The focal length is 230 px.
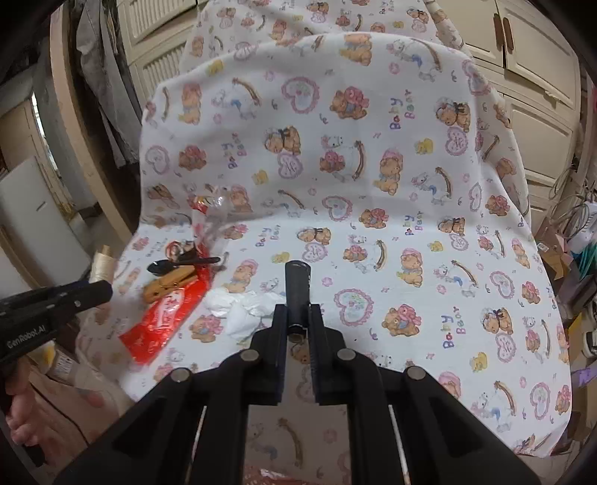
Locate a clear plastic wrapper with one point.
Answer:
[213,220]

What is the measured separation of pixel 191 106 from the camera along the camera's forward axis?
6.99 inches

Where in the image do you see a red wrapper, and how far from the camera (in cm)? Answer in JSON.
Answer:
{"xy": [164, 317], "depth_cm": 19.0}

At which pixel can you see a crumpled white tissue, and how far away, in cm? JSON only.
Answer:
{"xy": [239, 306], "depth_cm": 18.3}

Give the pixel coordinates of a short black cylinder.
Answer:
(297, 291)

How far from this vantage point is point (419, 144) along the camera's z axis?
17.2 centimetres

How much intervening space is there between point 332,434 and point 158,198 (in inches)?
12.14

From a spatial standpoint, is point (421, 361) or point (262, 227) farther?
point (262, 227)

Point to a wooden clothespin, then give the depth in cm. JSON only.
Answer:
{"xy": [168, 287], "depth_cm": 21.2}

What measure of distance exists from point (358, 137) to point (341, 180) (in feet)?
0.160

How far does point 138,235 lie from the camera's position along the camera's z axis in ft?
1.027

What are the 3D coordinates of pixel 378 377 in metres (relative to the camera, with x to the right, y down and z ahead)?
(0.026, 0.040, 0.061)

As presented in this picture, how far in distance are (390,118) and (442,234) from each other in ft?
0.465

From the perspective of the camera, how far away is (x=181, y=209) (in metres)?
0.274

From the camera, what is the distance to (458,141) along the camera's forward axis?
0.156 metres

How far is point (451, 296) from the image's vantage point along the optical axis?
0.169 meters

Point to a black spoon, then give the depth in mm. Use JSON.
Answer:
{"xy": [170, 265], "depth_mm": 236}

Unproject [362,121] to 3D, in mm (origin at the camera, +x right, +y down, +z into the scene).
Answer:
(57, -114, 171)

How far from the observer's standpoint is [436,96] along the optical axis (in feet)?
0.444

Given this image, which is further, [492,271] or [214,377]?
[492,271]

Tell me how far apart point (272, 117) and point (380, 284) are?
7.12 inches

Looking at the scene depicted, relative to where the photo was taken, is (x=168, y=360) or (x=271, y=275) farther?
(x=271, y=275)

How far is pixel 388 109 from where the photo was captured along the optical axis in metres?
0.157
